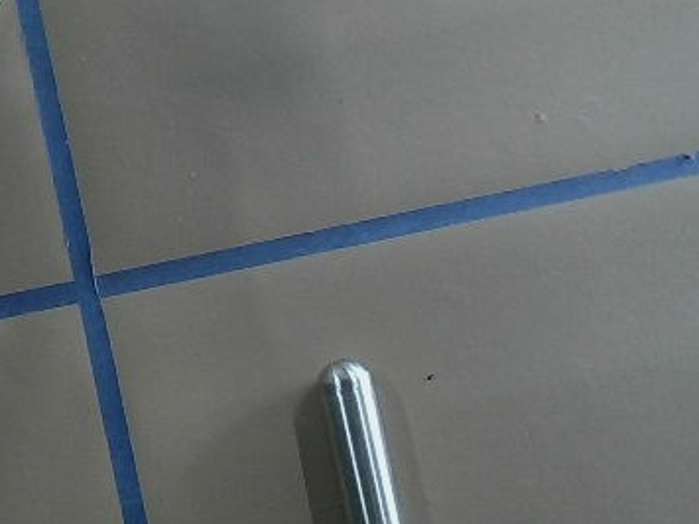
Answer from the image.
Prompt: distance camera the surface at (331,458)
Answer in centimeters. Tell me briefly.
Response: Roughly 38.3 centimeters.

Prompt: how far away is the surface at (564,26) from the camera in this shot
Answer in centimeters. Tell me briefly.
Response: Roughly 41.6 centimeters from the viewpoint.

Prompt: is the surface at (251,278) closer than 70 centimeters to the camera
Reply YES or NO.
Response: YES

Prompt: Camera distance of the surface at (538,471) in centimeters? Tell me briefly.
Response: 39.5 centimeters or so.

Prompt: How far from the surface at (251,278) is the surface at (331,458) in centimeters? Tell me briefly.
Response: Somewhere around 8.4 centimeters.

